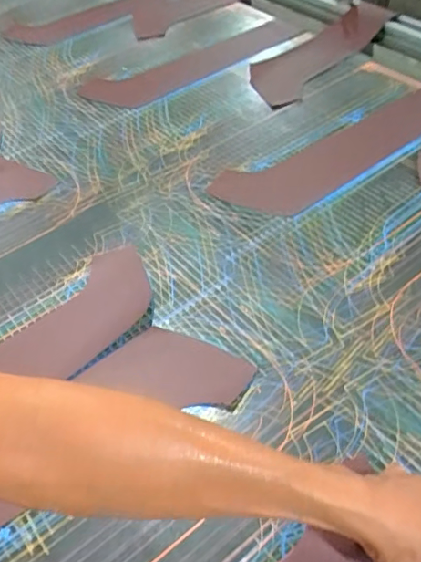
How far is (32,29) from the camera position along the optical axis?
1.13m

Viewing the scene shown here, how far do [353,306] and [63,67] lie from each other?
2.445 ft

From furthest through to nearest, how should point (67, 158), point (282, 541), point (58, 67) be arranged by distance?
point (58, 67) > point (67, 158) > point (282, 541)

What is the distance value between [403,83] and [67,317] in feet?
2.09

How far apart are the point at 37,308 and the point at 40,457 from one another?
370 mm

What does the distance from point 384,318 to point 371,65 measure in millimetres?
496

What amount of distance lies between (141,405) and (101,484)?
2.09 inches

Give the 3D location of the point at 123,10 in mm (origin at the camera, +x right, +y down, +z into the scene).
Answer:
(-188, -586, 1181)

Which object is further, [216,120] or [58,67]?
[58,67]

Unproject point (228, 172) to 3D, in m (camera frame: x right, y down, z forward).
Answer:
(0.026, -0.157, 0.782)

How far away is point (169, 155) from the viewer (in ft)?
2.71

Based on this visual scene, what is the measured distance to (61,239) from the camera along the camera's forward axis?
2.386 feet

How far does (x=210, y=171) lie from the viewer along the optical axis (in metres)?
0.79

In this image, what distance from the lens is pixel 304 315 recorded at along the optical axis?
0.60 metres

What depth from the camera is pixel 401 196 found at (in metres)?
0.71

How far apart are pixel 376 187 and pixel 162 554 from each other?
1.733 ft

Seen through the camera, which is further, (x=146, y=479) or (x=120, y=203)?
(x=120, y=203)

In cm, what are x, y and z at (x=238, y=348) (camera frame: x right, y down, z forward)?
(3.1, 7.5, 58.3)

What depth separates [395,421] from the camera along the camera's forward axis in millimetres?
509

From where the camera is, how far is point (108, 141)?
859 millimetres

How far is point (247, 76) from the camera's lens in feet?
3.05

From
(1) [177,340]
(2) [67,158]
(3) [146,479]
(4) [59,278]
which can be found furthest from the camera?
(2) [67,158]

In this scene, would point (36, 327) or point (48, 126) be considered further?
point (48, 126)
